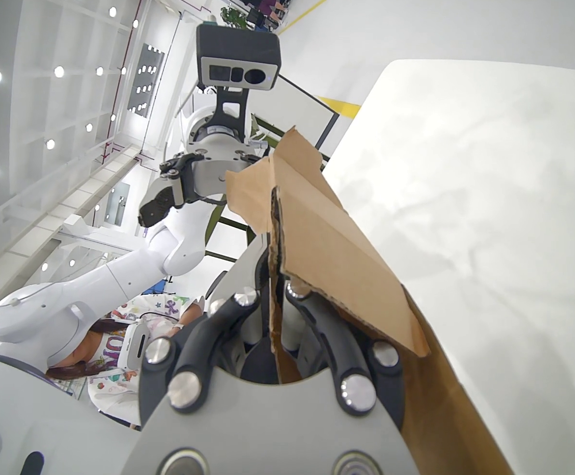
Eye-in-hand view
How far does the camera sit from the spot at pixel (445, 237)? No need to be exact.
1 foot
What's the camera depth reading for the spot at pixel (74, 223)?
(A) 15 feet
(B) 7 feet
(A)
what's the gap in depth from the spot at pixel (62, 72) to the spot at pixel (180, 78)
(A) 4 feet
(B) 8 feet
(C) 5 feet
(C)
